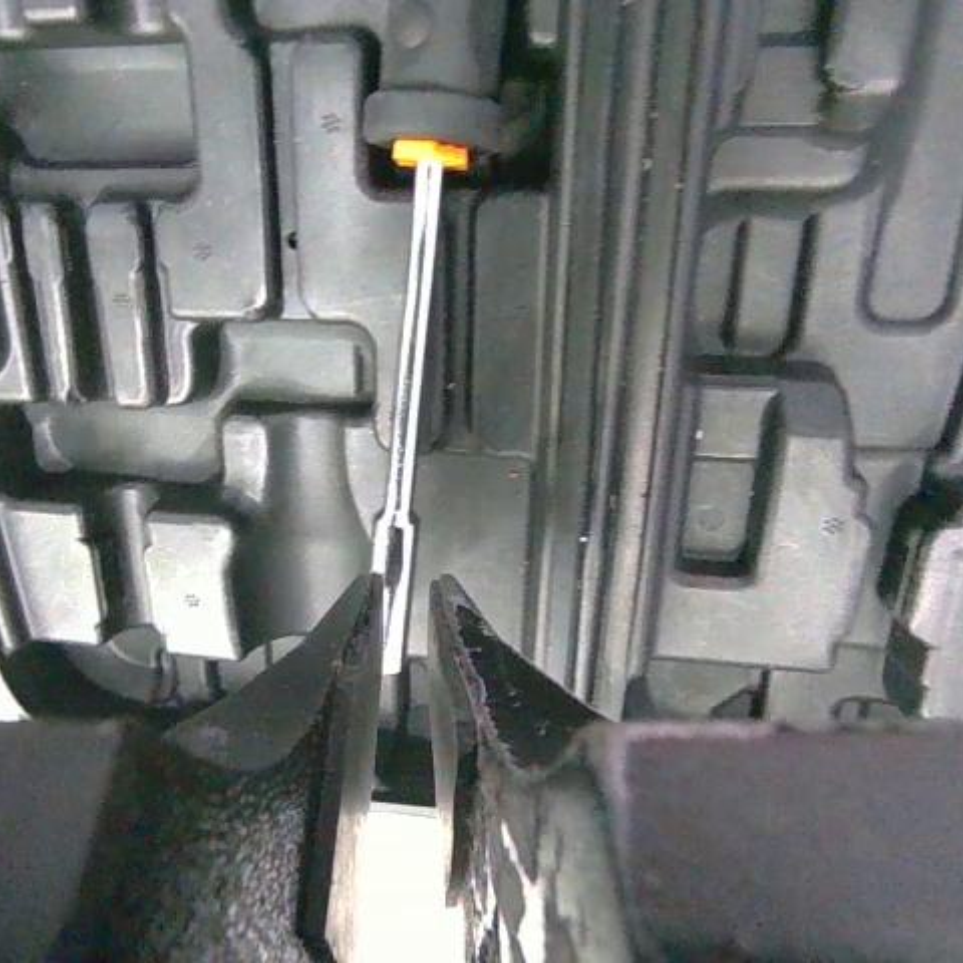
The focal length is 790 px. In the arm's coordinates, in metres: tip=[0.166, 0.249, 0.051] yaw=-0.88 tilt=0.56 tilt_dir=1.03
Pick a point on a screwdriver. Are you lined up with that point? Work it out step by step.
Screwdriver: at (434, 109)
Spot straight below the gripper: (426, 544)
Offset right in the picture ≈ 0.005 m
Offset up in the picture ≈ 0.083 m
Picture right, in the arm's axes = (cos(yaw), sin(yaw)) = (cos(-0.88), sin(-0.88)) = (0.637, -0.771)
Picture up, in the arm's axes = (-sin(yaw), cos(yaw)) = (0.771, 0.637)
Move = offset right * picture right + offset up * picture up = 0.005 * (0.637, -0.771) + 0.083 * (0.771, 0.637) = (0.067, 0.049) m
New position = tip + move = (0.166, 0.249) + (0.067, 0.049) = (0.233, 0.298) m
Length of the move = sqrt(0.067^2 + 0.049^2) = 0.083 m
Lined up (within 0.02 m)? 0.083 >= 0.02, so no
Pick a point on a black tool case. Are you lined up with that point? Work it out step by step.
Black tool case: at (733, 462)
Spot straight below the gripper: (426, 544)
Offset right in the picture ≈ 0.061 m
Offset up in the picture ≈ 0.019 m
Picture right, in the arm's axes = (cos(yaw), sin(yaw)) = (cos(-0.88), sin(-0.88)) = (0.637, -0.771)
Picture up, in the arm's axes = (-sin(yaw), cos(yaw)) = (0.771, 0.637)
Move = offset right * picture right + offset up * picture up = 0.061 * (0.637, -0.771) + 0.019 * (0.771, 0.637) = (0.054, -0.035) m
New position = tip + move = (0.166, 0.249) + (0.054, -0.035) = (0.220, 0.214) m
Length of the move = sqrt(0.054^2 + (-0.035)^2) = 0.064 m
Lined up (within 0.02 m)? 0.064 >= 0.02, so no
